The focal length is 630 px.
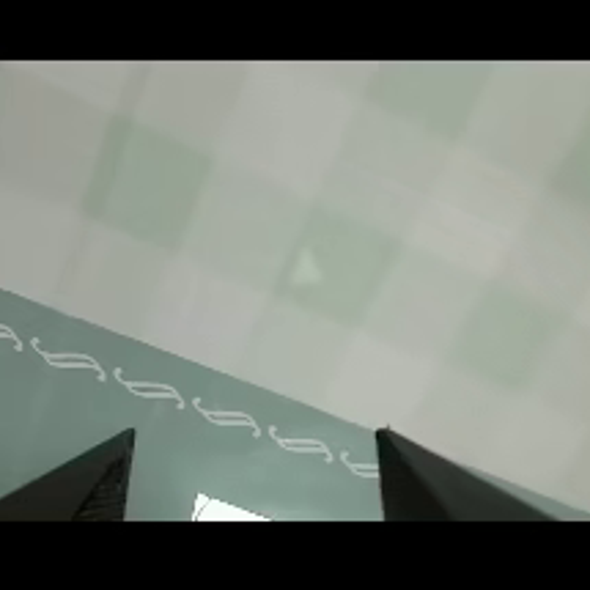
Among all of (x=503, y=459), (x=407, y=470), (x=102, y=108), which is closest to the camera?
(x=407, y=470)

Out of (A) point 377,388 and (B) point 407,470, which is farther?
(A) point 377,388

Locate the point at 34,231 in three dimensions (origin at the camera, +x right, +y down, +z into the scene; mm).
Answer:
(-100, -24, 237)

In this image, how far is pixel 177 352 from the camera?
0.260 meters

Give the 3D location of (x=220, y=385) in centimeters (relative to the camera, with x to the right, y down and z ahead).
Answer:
(-3.2, 3.9, 26.6)

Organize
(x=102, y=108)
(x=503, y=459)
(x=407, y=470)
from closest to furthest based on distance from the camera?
1. (x=407, y=470)
2. (x=102, y=108)
3. (x=503, y=459)

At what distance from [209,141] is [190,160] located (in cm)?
1.0

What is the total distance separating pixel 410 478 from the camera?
168 millimetres

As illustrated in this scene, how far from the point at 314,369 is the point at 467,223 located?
8.5cm

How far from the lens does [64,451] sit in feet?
0.887

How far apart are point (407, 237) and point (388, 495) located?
0.348ft

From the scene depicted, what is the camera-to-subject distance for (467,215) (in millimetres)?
251

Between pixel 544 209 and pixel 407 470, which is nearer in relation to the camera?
pixel 407 470

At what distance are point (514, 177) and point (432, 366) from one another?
8.2 cm

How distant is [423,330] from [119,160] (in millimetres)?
139

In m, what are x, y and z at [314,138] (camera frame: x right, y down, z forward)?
(0.007, -0.058, 0.236)

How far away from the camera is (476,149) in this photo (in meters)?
0.243

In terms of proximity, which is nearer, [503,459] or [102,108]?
[102,108]

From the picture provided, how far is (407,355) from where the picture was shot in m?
0.269

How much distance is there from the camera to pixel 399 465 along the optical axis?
17.6cm

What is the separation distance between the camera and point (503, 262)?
0.258 m

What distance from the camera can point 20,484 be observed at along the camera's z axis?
0.274 m

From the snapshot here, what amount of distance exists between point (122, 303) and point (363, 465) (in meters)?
0.130
